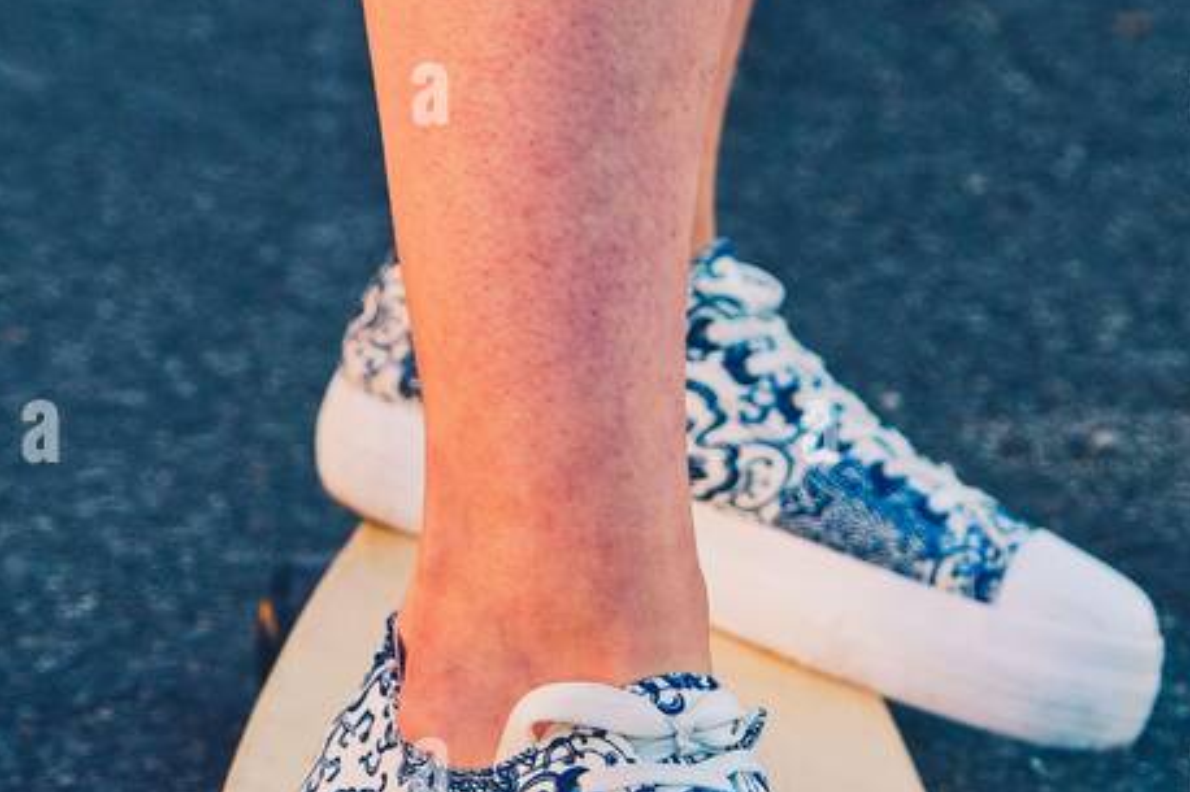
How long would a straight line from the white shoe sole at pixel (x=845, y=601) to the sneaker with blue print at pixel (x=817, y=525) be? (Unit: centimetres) About 2.4 cm.
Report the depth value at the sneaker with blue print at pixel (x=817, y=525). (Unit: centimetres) Around 168.3 cm.
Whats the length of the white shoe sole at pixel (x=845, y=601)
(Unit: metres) It measures roughly 0.258 m.
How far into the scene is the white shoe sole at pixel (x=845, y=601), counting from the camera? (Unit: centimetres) I'd estimate 168.4 cm.
